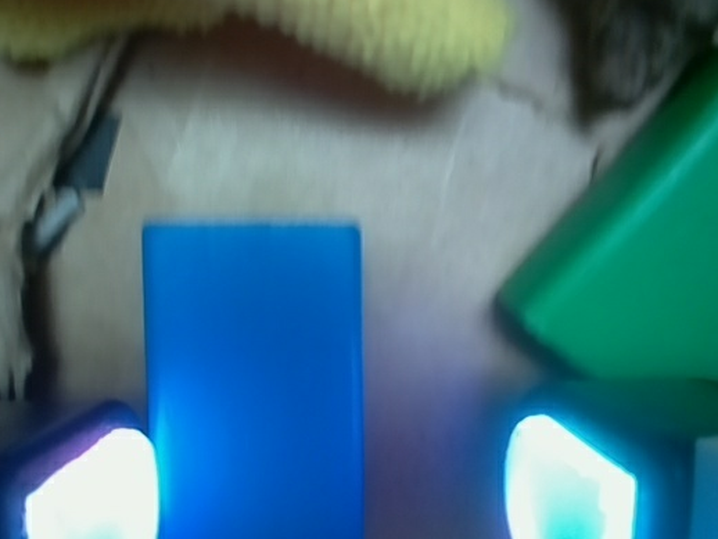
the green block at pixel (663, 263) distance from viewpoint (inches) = 2.5
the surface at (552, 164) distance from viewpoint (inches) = 3.0
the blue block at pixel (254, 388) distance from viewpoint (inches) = 2.4
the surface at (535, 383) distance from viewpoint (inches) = 3.1
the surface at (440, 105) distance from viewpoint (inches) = 2.9
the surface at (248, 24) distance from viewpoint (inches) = 2.8
